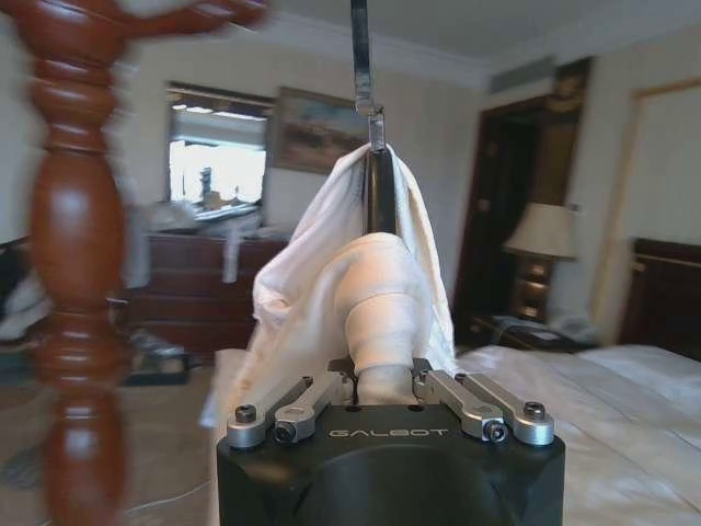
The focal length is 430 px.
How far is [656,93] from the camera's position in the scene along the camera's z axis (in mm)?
2292

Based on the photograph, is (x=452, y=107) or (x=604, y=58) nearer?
(x=604, y=58)

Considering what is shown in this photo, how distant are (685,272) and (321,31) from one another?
2.864m

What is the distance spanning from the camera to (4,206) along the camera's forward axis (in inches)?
112.30

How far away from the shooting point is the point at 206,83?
308.6 centimetres

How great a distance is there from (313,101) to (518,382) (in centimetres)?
260.5

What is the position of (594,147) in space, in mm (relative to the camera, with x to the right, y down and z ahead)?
(1490, -747, 2648)

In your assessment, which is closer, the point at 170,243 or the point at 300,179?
the point at 170,243

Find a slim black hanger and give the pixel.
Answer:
(378, 192)

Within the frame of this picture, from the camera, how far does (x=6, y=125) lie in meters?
2.777

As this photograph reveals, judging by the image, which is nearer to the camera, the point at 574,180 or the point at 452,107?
the point at 574,180

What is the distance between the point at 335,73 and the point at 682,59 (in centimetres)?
221.9

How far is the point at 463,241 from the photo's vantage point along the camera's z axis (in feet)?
12.882

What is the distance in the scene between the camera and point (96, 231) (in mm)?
350

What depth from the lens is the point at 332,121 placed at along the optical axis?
11.259ft

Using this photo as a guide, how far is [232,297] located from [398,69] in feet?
7.403

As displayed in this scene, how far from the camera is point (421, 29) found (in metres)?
3.162

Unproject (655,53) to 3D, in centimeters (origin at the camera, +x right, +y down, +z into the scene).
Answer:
(163.3, -116.1, 231.2)

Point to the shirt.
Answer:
[363,284]
